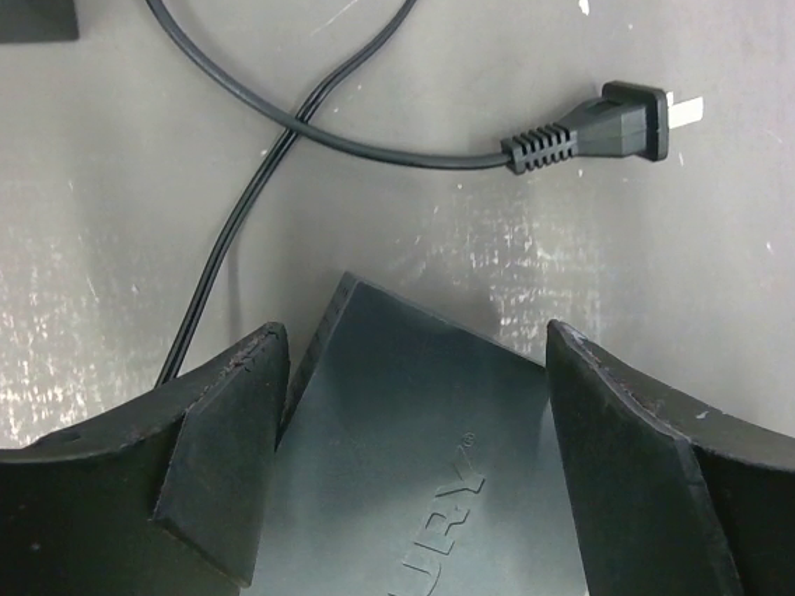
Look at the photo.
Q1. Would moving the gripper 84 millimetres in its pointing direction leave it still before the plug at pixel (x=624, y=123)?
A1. no

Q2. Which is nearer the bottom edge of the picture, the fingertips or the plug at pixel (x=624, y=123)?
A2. the fingertips

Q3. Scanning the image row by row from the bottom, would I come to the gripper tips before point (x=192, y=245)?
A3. yes

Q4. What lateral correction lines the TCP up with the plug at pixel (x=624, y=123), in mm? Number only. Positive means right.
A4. 55

